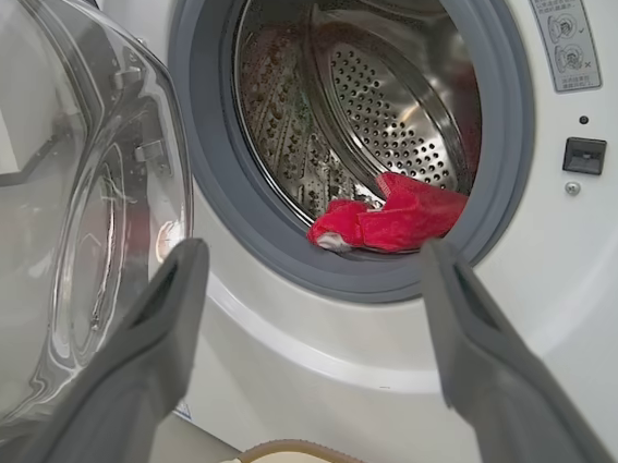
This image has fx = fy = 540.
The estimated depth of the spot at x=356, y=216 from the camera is 20.2in.
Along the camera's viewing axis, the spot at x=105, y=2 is 18.1in out.
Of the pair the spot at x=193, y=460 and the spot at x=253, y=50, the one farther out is the spot at x=193, y=460.
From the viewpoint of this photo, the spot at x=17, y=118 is 10.8in away.
